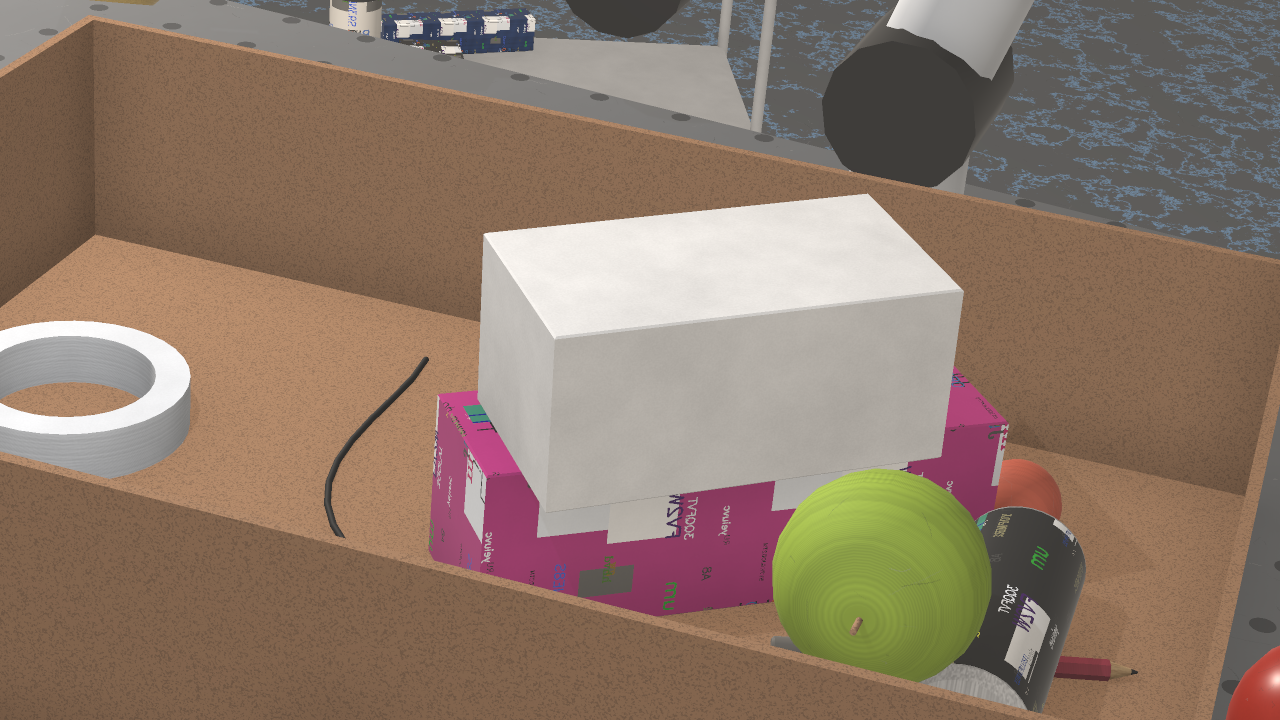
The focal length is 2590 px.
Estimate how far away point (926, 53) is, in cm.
122.7
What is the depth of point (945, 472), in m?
1.076
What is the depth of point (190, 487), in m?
1.118
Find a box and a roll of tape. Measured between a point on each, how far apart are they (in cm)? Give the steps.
Box: pixel (713, 349), depth ≈ 96.9 cm
Roll of tape: pixel (100, 363), depth ≈ 118.6 cm
Offset across the image ≈ 27.5 cm
Depth offset = 118.6 - 96.9 = 21.7 cm
Distance = √(offset across the image² + depth offset²) = √(27.5² + 21.7²) = 35.0 cm
